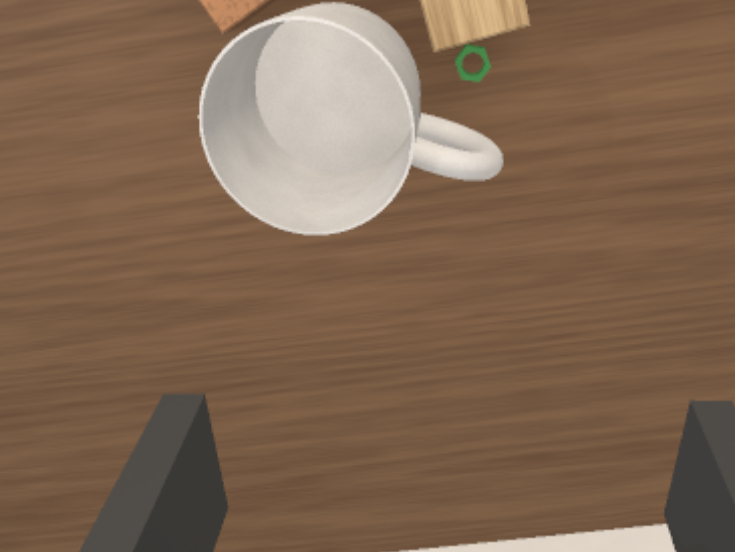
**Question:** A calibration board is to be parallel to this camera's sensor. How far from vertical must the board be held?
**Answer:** approximately 66 deg

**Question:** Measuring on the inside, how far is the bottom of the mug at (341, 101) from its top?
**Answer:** approximately 7.0 centimetres

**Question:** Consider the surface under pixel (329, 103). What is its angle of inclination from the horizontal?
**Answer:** approximately 0 deg

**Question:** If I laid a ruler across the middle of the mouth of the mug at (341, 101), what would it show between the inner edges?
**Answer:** approximately 6.8 centimetres

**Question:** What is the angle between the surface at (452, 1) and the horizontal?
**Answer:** approximately 0 deg

